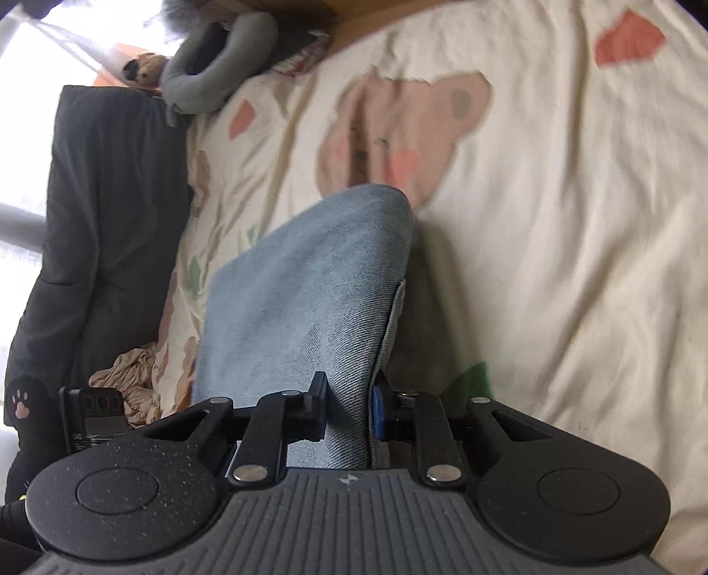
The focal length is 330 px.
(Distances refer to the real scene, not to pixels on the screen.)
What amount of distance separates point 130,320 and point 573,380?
87.2cm

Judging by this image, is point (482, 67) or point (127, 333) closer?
point (482, 67)

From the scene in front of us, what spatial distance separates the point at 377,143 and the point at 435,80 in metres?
0.081

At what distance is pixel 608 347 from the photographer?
120mm

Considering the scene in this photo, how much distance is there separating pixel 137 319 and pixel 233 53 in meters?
0.649

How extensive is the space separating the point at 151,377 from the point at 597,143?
88.1 centimetres

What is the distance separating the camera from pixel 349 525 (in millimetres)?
44

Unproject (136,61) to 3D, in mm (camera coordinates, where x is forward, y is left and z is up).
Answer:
(517, 547, 606)

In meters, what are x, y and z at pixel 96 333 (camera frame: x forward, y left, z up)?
(0.650, 0.660, -0.081)

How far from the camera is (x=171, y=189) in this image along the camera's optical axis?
63.3cm

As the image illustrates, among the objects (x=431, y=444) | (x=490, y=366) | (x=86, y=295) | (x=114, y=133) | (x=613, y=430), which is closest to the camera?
(x=431, y=444)

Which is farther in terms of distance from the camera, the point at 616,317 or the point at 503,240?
the point at 503,240

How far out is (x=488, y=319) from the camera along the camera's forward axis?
171 millimetres

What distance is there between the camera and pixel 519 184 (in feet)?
0.559

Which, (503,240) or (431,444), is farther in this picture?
(503,240)

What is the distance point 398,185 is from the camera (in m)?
0.242

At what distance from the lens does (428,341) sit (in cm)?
19.5

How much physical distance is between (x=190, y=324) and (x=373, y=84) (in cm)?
47.0

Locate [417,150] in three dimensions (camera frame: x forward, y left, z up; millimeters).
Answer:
(235, -50, 118)

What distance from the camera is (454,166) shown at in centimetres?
20.8

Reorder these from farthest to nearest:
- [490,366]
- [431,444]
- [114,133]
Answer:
[114,133] → [490,366] → [431,444]

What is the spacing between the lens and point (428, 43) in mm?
252

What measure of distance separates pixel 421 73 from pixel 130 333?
833 millimetres
